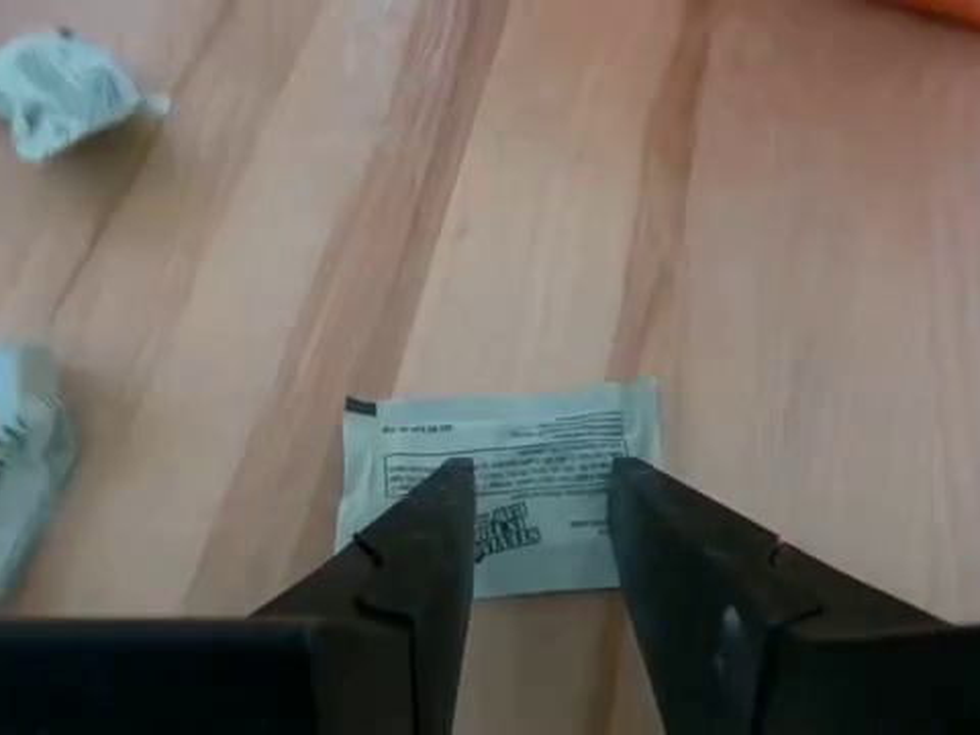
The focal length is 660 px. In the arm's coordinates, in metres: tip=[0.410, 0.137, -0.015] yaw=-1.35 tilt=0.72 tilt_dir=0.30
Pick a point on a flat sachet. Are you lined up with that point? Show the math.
Flat sachet: pixel (505, 491)
Where the gripper would land if lowered vertically: (541, 485)
Gap right in the picture ≈ -0.006 m
Gap up in the picture ≈ -0.002 m
Picture right, in the arm's axes = (cos(yaw), sin(yaw)) = (cos(-1.35), sin(-1.35)) = (0.219, -0.976)
Picture up, in the arm's axes = (-sin(yaw), cos(yaw)) = (0.976, 0.219)
Move = gap right × picture right + gap up × picture up = -0.006 × (0.219, -0.976) + (-0.002) × (0.976, 0.219) = (-0.003, 0.005) m
New position = tip + move = (0.410, 0.137) + (-0.003, 0.005) = (0.407, 0.142) m
Distance to move = √((-0.003)² + 0.005²) = 0.006 m
Lined up (within 0.02 m)? 0.006 < 0.02, so yes
